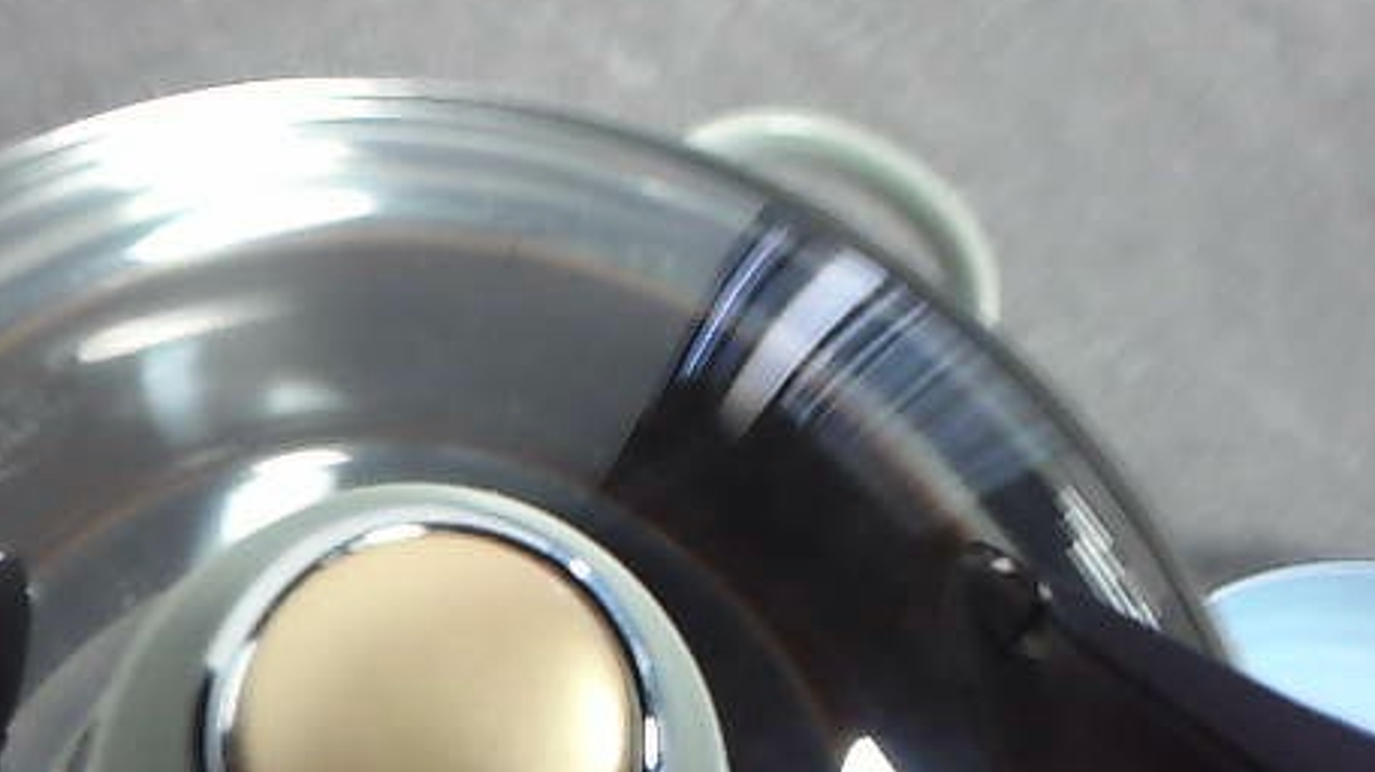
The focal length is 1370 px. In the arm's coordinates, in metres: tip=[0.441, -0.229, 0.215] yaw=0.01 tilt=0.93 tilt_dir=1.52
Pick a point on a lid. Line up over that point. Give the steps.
Lid: pixel (483, 453)
Where the gripper would land: (492, 609)
Offset right in the picture ≈ 0.006 m
Offset up in the picture ≈ 0.066 m
Picture right, in the arm's axes = (cos(yaw), sin(yaw)) = (cos(0.01), sin(0.01)) = (1.000, 0.010)
Picture up, in the arm's axes = (-sin(yaw), cos(yaw)) = (-0.010, 1.000)
Move = offset right × picture right + offset up × picture up = 0.006 × (1.000, 0.010) + 0.066 × (-0.010, 1.000) = (0.005, 0.066) m
Target = tip + move = (0.441, -0.229) + (0.005, 0.066) = (0.446, -0.163) m
Length of the move = √(0.005² + 0.066²) = 0.066 m
Lined up before moving (within 0.02 m)? 0.066 ≥ 0.02, so no
